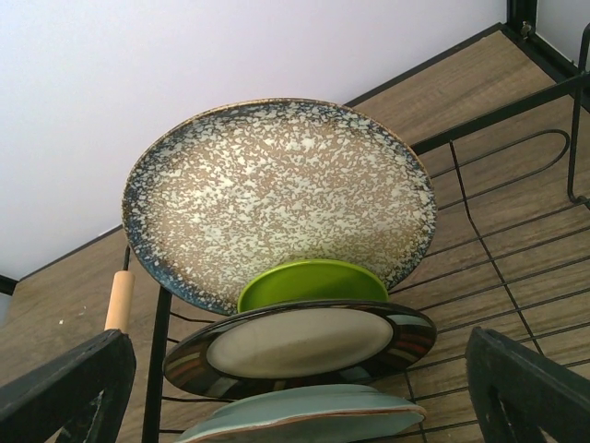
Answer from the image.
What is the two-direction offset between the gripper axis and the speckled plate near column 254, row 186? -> left: 0.04 metres / down: 0.03 metres
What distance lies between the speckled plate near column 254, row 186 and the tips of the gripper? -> around 0.21 metres
